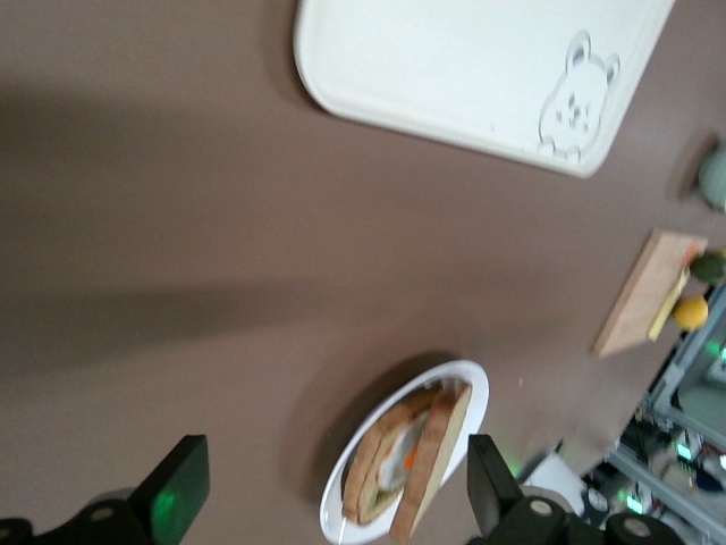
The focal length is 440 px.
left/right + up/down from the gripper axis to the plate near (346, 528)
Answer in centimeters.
1.0 cm to the left, 20.5 cm down
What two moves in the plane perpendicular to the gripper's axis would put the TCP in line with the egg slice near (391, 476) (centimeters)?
3.4 cm to the right, 14.8 cm down
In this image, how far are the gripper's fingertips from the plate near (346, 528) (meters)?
0.320 m
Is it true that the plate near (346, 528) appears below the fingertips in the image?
yes
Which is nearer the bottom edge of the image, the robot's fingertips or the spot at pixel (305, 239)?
the robot's fingertips
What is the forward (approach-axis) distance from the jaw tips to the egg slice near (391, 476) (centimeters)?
23.9 cm
